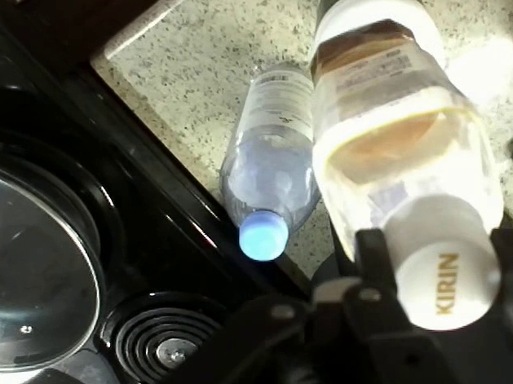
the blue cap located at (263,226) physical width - 32 millimetres
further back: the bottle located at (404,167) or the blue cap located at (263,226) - The blue cap
